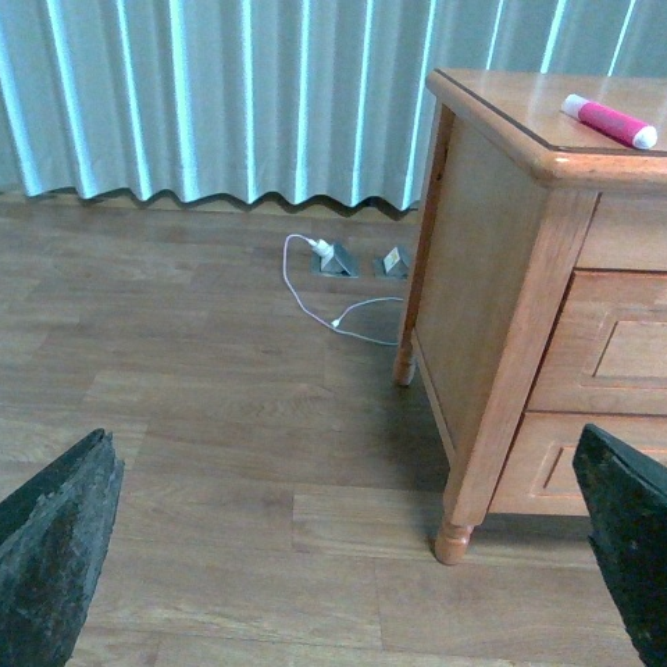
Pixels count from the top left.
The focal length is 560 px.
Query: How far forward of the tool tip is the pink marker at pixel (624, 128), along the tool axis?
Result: Close to 34.5 centimetres.
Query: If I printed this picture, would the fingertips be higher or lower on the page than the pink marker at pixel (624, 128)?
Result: In the picture, the fingertips appear lower than the pink marker at pixel (624, 128).
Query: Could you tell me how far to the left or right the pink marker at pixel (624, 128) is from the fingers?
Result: 23.8 centimetres right, roughly.
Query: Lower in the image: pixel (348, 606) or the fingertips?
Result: Pixel (348, 606) is lower in the image.
